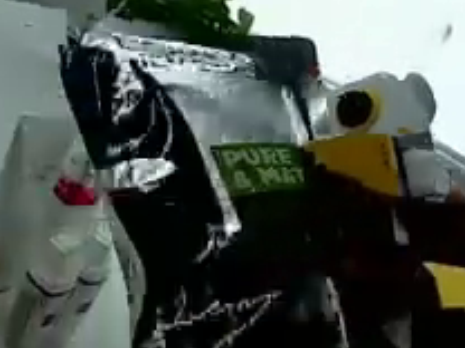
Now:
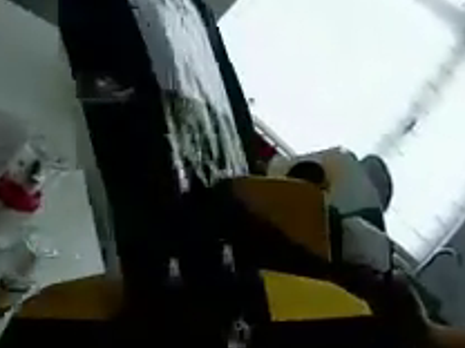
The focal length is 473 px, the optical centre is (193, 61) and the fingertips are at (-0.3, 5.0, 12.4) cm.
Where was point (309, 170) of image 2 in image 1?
[356, 100]
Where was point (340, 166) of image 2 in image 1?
[385, 91]
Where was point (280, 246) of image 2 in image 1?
[362, 197]
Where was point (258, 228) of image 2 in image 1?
[340, 186]
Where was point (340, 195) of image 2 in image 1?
[391, 120]
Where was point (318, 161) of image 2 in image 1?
[363, 90]
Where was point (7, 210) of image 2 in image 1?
[70, 209]
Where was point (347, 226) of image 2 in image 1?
[409, 159]
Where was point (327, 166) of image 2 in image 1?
[373, 93]
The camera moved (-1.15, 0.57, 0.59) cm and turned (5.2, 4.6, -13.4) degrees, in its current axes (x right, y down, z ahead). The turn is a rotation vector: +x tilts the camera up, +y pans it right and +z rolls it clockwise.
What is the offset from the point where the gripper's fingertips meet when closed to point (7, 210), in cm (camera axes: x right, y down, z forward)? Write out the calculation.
Same point in image 1: (70, 209)
Lens distortion: too large to triangulate
Estimated depth ≈ 31.3 cm
Right of the camera ≈ -13.5 cm
Down from the camera ≈ 10.9 cm
Offset = (right, down, depth) − fingertips = (-13.5, 10.9, 31.3) − (-0.3, 5.0, 12.4) = (-13.2, 5.9, 18.9) cm
Is that point where the fingertips would close? no
